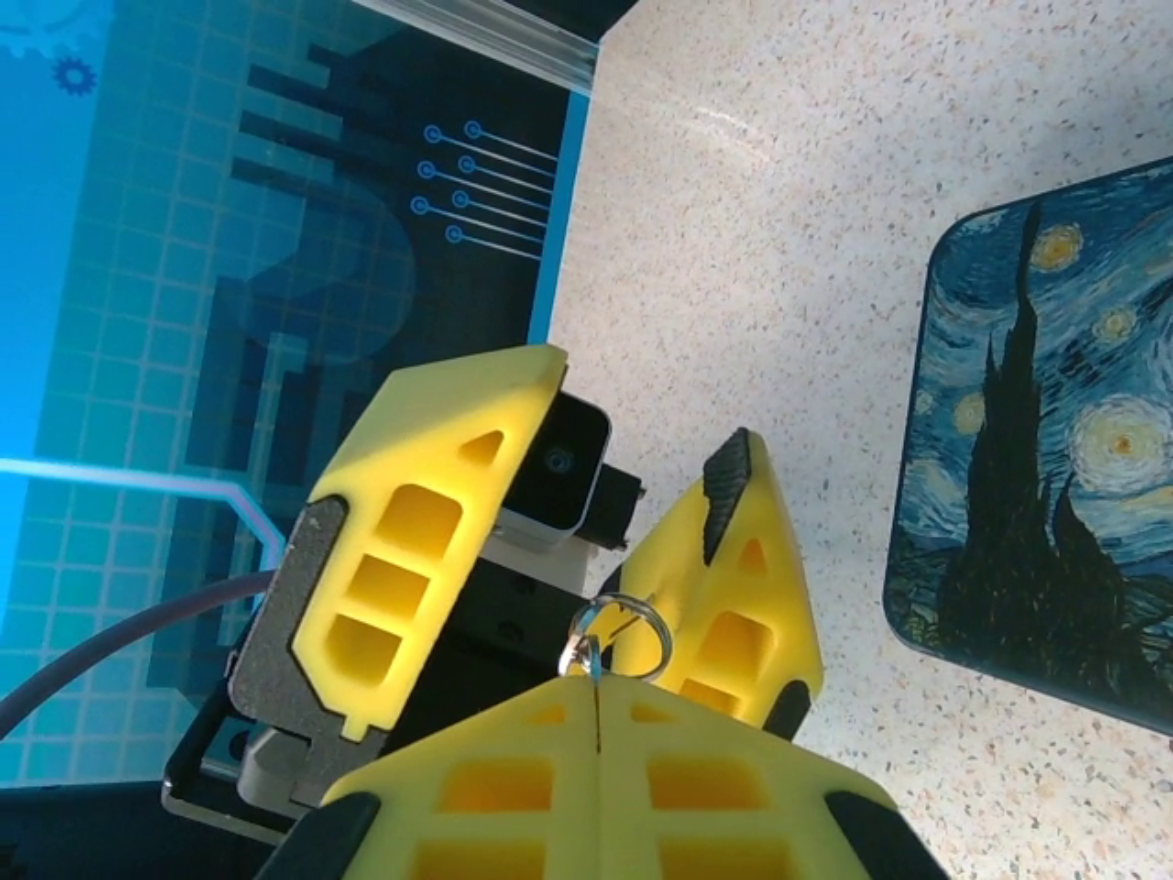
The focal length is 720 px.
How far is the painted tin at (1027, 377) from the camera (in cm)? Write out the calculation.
Physical size ≈ 12.8 cm
Edge pixels: (1027, 198), (1027, 686)
Size in pixels = 686 − 198 = 488 px
Distance = focal length × physical size ÷ size in pixels = 720 × 12.8 ÷ 488 = 18.9 cm
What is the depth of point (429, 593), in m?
0.108
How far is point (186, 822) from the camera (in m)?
0.173
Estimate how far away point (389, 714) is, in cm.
11.2
